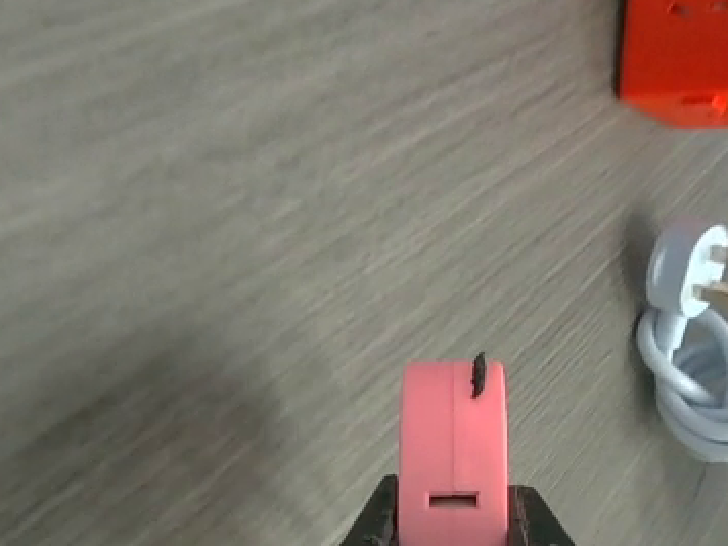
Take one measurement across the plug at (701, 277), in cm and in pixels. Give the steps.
True size ≈ 3.6 cm
Opposite edges: (691, 317), (716, 224)
Size in pixels = √((716 − 691)² + (317 − 224)²) = 96 px
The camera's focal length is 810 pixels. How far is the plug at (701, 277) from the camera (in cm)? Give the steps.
Depth = focal length × true size / size in pixels = 810 × 3.6 / 96 = 30.4 cm
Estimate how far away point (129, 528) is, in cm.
15.8
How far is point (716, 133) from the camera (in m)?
0.371
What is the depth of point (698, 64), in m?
0.270
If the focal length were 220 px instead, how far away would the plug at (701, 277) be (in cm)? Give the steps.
Depth = focal length × true size / size in pixels = 220 × 3.6 / 96 = 8.2 cm
